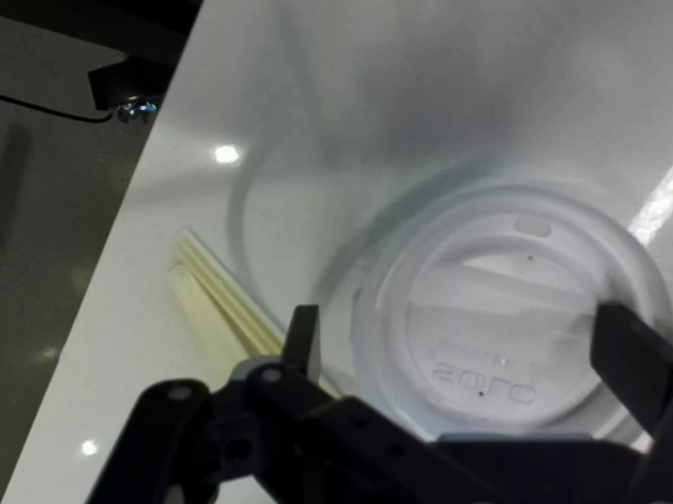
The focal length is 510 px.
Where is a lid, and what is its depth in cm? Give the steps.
Location: (492, 281)
Edge pixels: (355, 311), (671, 311)
Span in pixels = 671 − 355 = 316 px
True span ≈ 9.9 cm
Distance from the camera = focal length × true span ÷ span in pixels = 510 × 9.9 ÷ 316 = 16.0 cm
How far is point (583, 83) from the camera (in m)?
0.151
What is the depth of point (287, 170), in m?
0.175
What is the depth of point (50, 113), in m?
1.191
